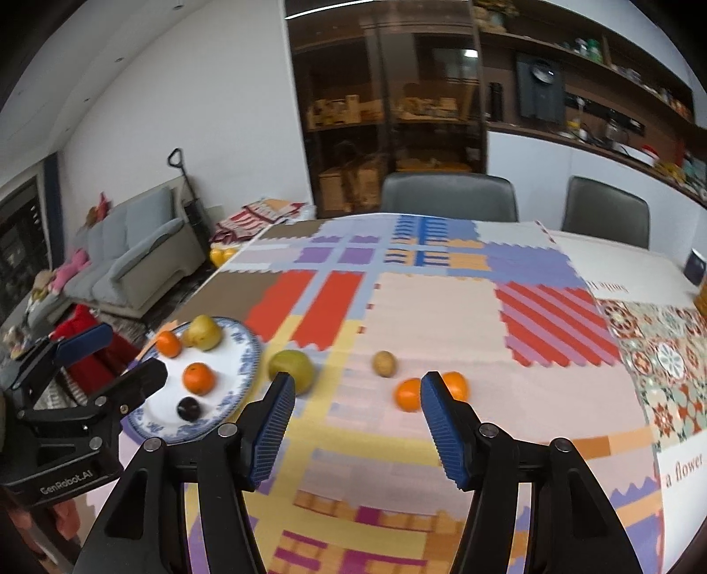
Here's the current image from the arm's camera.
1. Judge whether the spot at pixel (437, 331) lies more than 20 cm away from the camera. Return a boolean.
True
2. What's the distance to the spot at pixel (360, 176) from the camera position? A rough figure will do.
About 127 cm
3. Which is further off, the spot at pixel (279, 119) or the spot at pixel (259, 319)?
The spot at pixel (279, 119)
